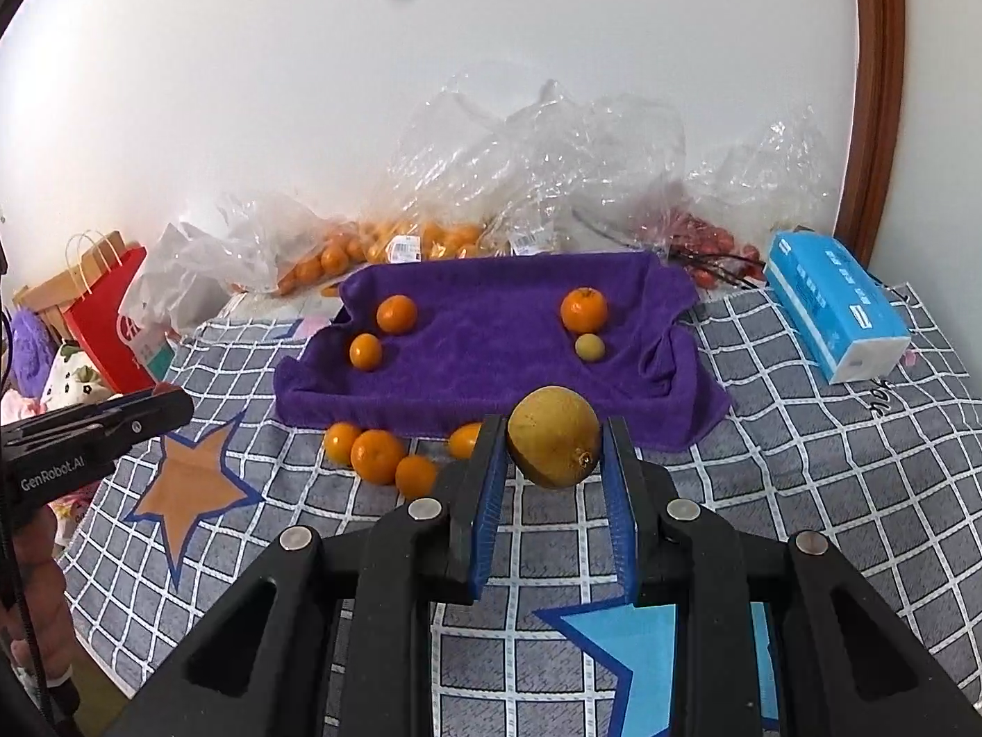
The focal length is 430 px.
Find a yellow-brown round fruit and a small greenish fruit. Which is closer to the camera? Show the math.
Yellow-brown round fruit: at (555, 436), depth: about 10.8 cm
Small greenish fruit: at (589, 348), depth: about 35.9 cm
Compare the depths: 10.8 < 35.9
Answer: yellow-brown round fruit
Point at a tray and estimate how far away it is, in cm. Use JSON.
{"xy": [477, 403], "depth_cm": 29.9}
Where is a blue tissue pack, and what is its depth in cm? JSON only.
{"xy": [834, 306], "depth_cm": 30.5}
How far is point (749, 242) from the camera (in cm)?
47.1
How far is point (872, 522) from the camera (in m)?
0.21
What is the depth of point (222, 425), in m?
0.33
